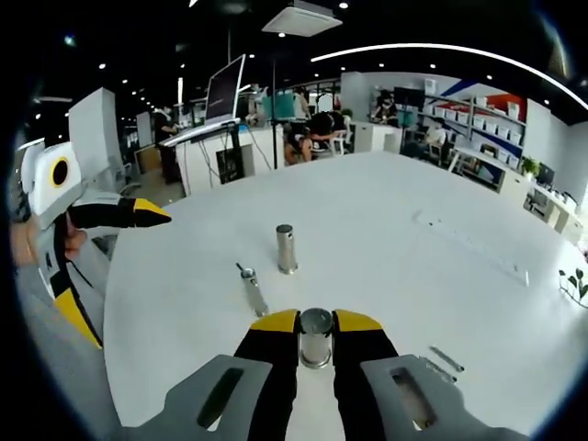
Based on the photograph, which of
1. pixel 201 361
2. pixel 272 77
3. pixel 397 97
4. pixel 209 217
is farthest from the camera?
pixel 397 97

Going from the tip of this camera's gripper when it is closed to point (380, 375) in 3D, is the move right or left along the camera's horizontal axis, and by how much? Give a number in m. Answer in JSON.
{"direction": "right", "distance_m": 0.020}

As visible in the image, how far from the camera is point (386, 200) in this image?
16.75 inches

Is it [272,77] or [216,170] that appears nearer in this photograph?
[272,77]

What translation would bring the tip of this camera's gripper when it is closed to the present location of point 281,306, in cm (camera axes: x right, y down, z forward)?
(-3.1, 3.0, 7.7)

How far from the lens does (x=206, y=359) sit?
139mm

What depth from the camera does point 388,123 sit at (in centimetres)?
363.9

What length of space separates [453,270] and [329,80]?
5.638 metres

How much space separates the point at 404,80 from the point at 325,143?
413.3 centimetres

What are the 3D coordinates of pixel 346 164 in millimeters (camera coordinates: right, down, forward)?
(147, -212, 664)

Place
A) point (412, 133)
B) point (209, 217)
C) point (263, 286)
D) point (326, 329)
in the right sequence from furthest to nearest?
point (412, 133) → point (209, 217) → point (263, 286) → point (326, 329)

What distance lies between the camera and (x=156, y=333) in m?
0.149

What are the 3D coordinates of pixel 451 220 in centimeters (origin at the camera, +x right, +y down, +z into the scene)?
(32.8, -0.7, 34.9)

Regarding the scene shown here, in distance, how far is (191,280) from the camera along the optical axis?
22.7 centimetres

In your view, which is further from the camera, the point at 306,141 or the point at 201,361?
the point at 306,141

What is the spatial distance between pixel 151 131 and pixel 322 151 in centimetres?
383.9

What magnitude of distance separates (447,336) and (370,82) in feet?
19.185

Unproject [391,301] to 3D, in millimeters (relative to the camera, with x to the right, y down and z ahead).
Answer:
(102, 92, 201)

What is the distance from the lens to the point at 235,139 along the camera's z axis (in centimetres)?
74.8

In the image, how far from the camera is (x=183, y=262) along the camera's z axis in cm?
25.5

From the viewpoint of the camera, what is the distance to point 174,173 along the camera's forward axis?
2.848 m

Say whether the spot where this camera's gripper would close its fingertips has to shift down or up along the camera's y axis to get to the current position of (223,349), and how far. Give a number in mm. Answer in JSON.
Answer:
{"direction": "down", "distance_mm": 63}

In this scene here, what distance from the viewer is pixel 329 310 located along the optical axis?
7.81 inches

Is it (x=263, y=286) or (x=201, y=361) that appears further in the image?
(x=263, y=286)

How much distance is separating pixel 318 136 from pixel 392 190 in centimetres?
193.3

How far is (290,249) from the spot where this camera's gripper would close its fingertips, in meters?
0.110

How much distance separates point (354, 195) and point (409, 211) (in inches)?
5.30
